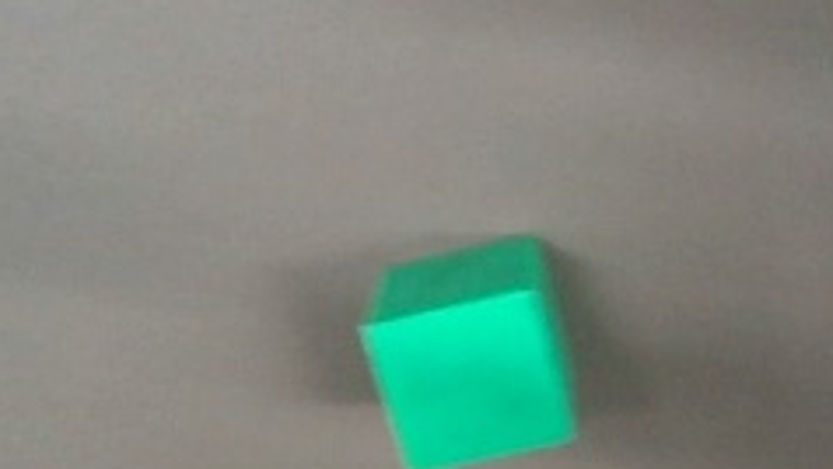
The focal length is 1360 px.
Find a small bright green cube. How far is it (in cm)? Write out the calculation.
Pixel: (460, 334)
Opposite edges: (445, 252), (489, 457)
Size in the image = √((489 − 445)² + (457 − 252)²) = 210 px
True size ≈ 4.2 cm
Depth = focal length × true size / size in the image = 1360 × 4.2 / 210 = 27.2 cm
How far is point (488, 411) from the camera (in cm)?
25.9
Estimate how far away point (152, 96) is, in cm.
27.3
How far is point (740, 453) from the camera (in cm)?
29.9
